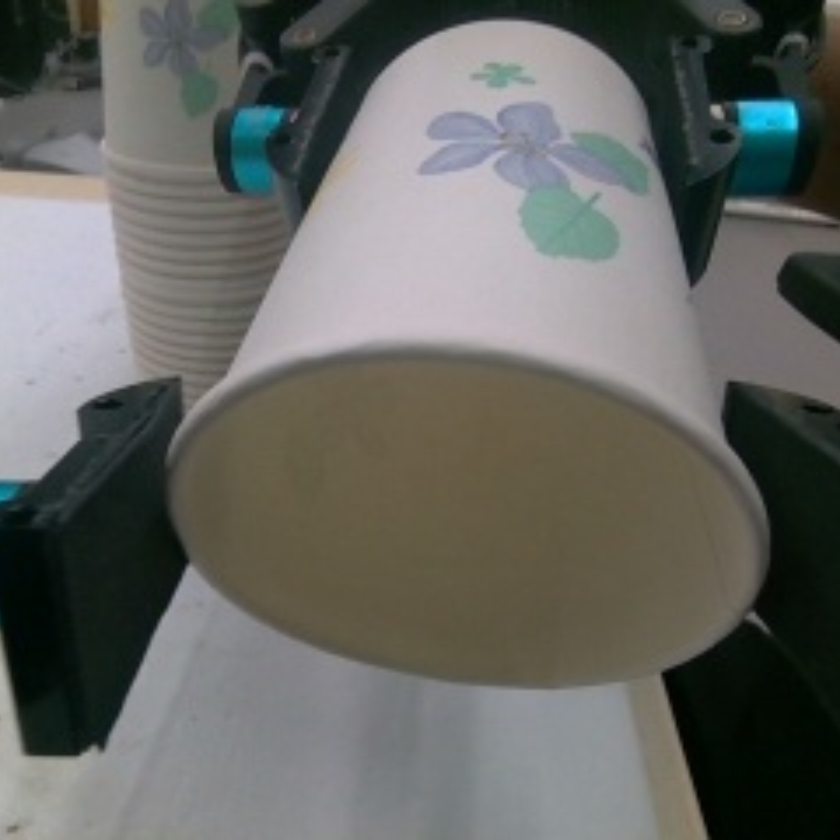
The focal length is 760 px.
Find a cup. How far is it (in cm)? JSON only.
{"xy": [467, 498], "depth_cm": 8.0}
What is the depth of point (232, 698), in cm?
19.6
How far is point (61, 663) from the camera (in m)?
0.074
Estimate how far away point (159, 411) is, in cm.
9.4
